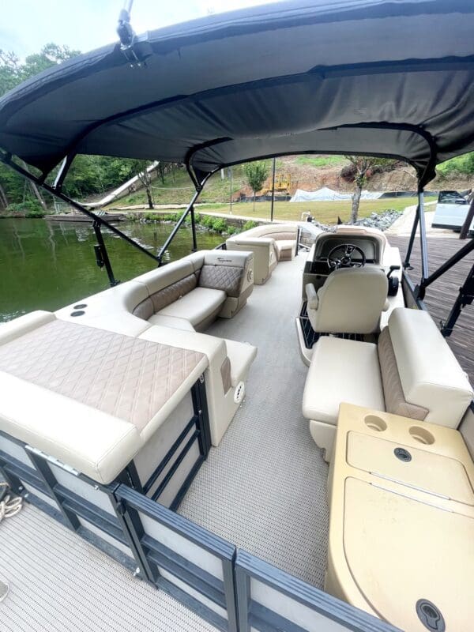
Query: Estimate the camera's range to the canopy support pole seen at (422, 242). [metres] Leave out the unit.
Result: 2.58
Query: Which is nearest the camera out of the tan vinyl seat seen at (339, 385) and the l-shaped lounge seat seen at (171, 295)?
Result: tan vinyl seat
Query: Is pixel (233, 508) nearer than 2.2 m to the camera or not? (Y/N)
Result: Y
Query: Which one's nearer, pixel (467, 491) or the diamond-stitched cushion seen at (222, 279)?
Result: pixel (467, 491)
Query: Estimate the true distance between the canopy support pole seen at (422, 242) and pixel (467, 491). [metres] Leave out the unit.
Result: 2.05
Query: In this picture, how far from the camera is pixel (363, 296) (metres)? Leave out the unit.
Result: 2.08
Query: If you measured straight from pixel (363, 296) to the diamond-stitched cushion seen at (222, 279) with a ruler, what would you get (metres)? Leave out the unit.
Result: 1.40
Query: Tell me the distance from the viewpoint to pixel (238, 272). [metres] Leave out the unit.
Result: 2.93
